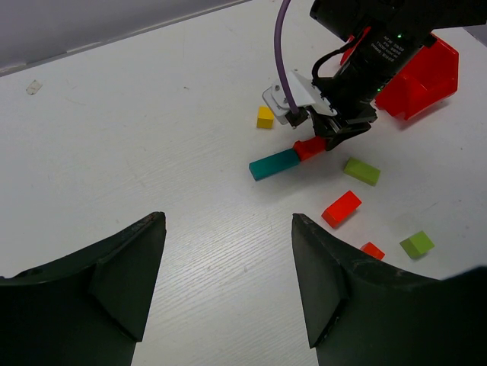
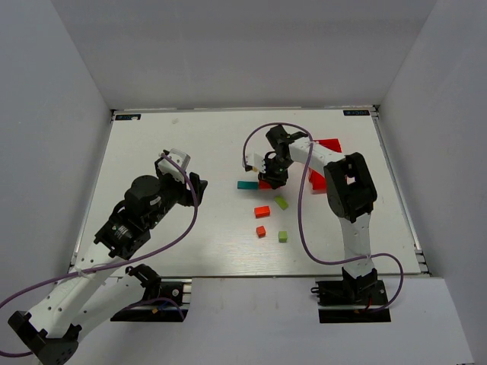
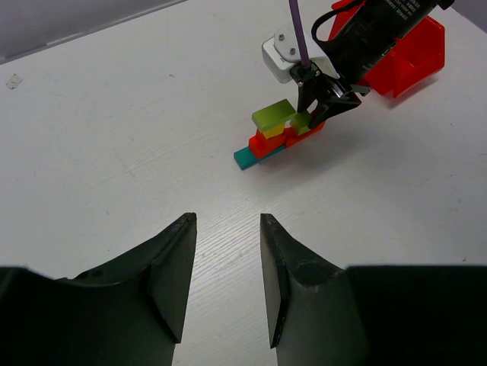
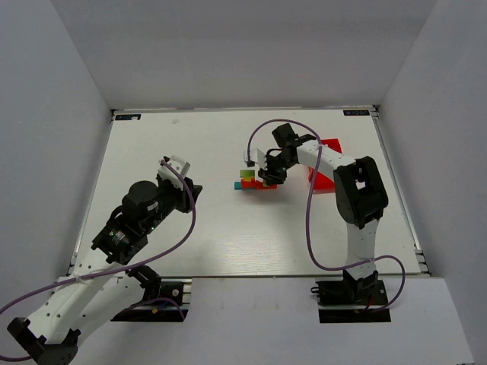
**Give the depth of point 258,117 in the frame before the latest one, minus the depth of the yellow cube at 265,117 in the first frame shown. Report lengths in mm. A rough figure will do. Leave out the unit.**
-113

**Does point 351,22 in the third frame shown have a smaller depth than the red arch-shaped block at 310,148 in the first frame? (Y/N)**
Y

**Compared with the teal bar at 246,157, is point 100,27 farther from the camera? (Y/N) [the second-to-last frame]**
Y

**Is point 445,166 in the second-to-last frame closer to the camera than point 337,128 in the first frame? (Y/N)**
N

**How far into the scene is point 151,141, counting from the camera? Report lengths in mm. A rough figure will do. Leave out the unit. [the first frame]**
479

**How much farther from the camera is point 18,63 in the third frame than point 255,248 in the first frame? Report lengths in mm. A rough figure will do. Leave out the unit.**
113

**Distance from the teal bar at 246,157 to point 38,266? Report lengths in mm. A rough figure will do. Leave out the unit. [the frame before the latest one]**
310

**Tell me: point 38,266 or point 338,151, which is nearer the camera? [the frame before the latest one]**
point 38,266

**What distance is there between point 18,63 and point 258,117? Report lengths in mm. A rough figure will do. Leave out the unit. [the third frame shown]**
461

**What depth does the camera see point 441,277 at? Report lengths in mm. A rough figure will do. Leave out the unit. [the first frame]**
399

